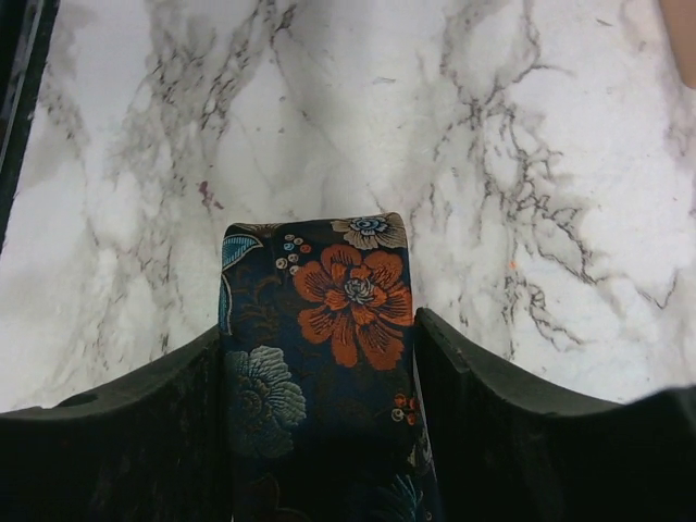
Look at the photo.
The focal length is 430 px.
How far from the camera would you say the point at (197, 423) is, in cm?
8.8 centimeters.
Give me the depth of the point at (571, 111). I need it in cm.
17.8 centimeters.
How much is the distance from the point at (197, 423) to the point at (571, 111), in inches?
7.2 inches.
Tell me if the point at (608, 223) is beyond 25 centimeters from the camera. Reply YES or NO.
NO.
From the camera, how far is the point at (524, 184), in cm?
16.9 centimeters.
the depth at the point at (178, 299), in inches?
6.2 inches.
